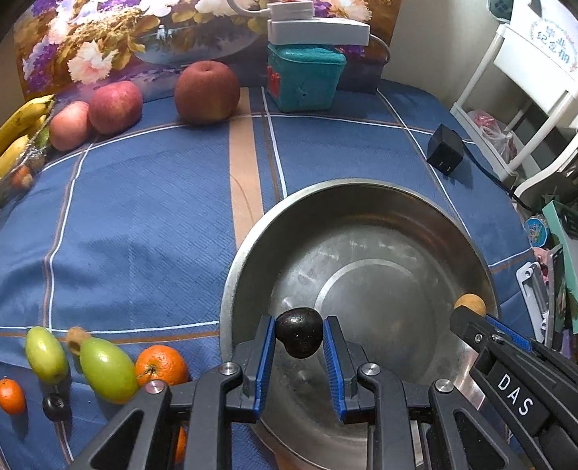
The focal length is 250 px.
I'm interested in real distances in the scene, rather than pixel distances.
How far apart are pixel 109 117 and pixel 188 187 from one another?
16.0 cm

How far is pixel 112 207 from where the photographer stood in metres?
0.185

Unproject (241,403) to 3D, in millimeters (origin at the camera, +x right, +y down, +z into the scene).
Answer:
(-15, 51, 61)

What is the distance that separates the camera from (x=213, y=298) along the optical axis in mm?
160

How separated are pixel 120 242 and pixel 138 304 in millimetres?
57

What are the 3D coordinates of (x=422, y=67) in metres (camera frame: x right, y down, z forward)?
(0.268, -0.355, 0.360)

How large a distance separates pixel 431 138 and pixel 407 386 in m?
0.333

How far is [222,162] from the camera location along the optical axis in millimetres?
217

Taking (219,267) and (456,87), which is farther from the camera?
(456,87)

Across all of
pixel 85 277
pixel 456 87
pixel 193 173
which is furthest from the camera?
pixel 456 87

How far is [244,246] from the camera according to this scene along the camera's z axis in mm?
151

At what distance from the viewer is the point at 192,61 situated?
24.8 centimetres

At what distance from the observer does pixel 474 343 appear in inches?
3.85

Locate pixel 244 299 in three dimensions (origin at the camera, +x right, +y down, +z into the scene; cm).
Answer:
(-2.7, 3.9, 14.2)

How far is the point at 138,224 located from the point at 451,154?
0.342 meters

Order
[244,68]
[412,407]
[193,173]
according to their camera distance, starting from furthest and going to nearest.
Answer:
[244,68]
[193,173]
[412,407]

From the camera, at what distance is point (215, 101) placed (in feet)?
0.723

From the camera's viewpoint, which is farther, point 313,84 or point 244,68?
point 244,68

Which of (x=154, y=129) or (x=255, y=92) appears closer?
(x=154, y=129)

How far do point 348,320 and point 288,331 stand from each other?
75 mm

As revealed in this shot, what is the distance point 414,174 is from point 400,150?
0.040 metres

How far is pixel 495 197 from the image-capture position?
272 mm

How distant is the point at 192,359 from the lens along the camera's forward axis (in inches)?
5.49
